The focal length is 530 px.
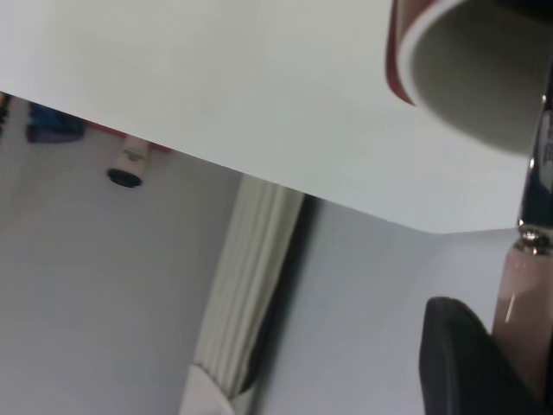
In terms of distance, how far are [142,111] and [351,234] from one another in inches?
20.65

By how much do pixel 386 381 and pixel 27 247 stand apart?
36.92 inches

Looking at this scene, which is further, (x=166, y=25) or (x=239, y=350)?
(x=239, y=350)

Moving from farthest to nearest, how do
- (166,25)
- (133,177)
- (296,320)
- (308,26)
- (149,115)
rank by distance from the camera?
(133,177)
(296,320)
(149,115)
(166,25)
(308,26)

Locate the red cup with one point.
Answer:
(398, 69)

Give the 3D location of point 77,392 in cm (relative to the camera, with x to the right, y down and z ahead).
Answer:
(-47.8, 41.9, 124.8)

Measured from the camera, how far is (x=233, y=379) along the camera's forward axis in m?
1.041

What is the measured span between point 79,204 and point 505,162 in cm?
111.2

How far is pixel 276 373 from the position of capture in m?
1.022

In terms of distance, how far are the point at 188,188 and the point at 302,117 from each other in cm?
99.2

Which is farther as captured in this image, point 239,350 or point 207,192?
point 207,192

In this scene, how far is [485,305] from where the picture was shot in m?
0.546

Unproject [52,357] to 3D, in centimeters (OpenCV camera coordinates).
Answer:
(-53.4, 33.4, 124.1)

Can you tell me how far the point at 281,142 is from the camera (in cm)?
43.3

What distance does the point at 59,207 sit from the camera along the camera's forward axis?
1269 mm

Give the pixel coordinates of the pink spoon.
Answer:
(522, 303)

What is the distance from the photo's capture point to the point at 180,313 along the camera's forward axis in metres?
1.311

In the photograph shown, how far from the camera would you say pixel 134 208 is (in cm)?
130.4

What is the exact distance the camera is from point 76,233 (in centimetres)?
127.2
